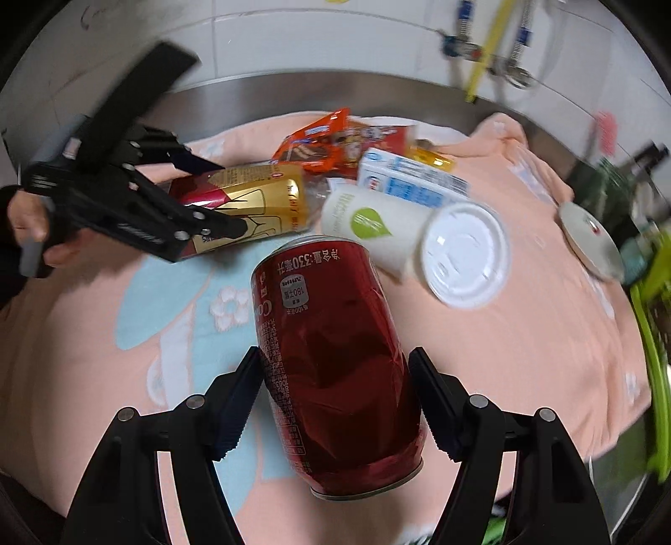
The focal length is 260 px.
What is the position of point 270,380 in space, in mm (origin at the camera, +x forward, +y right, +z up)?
(98, -26, -39)

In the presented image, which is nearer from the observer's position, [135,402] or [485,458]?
[485,458]

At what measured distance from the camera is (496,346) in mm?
191

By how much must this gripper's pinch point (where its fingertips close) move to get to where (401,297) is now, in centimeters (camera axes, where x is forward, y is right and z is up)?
(8.4, 5.6, 2.6)

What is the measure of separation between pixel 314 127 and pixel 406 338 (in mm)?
230

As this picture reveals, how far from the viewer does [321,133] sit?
0.237 m

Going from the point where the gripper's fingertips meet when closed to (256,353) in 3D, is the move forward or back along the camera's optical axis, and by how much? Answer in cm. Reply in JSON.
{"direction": "back", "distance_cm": 2.1}

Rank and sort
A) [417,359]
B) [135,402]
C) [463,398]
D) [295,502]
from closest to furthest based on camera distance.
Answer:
[463,398] < [417,359] < [295,502] < [135,402]

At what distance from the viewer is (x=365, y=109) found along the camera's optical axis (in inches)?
13.99

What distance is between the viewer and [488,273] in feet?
0.693

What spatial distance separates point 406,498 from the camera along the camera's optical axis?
0.125 meters

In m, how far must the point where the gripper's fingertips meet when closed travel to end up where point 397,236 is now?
0.096

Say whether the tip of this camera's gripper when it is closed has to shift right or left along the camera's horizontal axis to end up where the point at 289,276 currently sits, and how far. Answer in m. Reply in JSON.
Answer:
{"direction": "left", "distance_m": 0.019}

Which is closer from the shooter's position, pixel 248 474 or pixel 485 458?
pixel 485 458

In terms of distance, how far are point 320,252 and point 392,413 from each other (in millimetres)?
70

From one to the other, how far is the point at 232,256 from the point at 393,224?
0.145 metres

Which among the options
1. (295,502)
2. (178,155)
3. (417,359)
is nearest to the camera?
(417,359)

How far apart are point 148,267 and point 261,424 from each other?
0.615ft

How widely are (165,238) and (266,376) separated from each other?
0.303ft

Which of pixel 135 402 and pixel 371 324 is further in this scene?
pixel 135 402

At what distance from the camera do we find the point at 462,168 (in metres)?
0.357

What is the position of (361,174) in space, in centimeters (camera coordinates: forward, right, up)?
(22.2, 2.5, 10.2)

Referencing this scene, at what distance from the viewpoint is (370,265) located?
4.72 inches

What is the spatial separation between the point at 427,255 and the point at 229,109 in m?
0.356

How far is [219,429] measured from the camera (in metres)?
0.064

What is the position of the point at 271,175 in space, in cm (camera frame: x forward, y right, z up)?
(19.6, -5.2, 9.1)

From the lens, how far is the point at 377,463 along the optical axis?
0.073 metres
